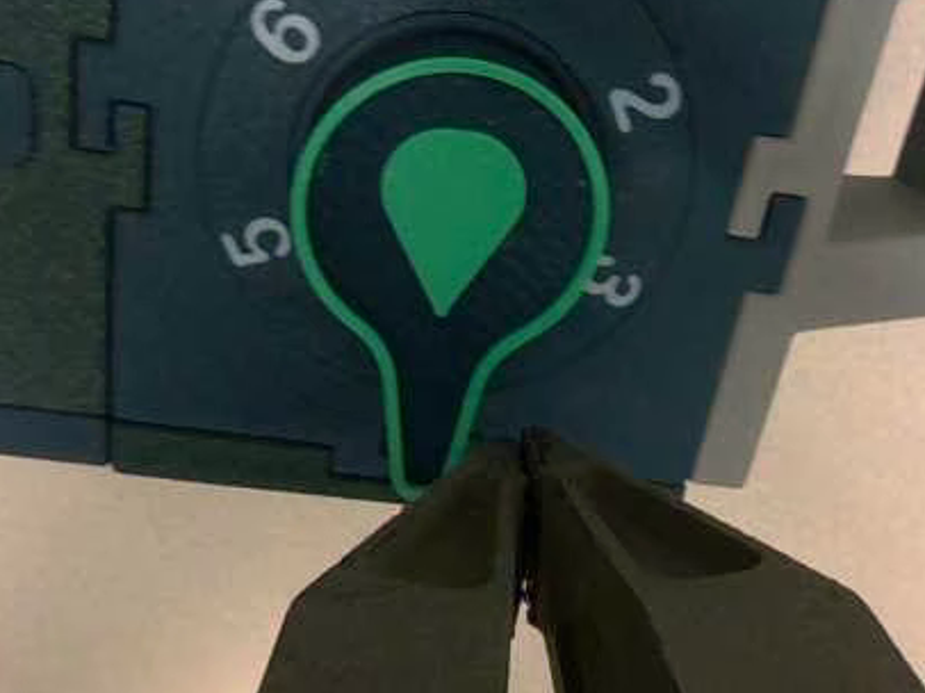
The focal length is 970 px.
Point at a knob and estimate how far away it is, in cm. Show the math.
Pixel: (449, 219)
Endpoints: (327, 307), (610, 187)
Size in the image = sqrt((610 - 327)^2 + (307 - 187)^2) = 307 px
Physical size ≈ 4.1 cm
Distance = focal length * physical size / size in the image = 970 * 4.1 / 307 = 13.0 cm
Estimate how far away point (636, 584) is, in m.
0.086
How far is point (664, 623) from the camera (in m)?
0.079
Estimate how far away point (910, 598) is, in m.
0.294
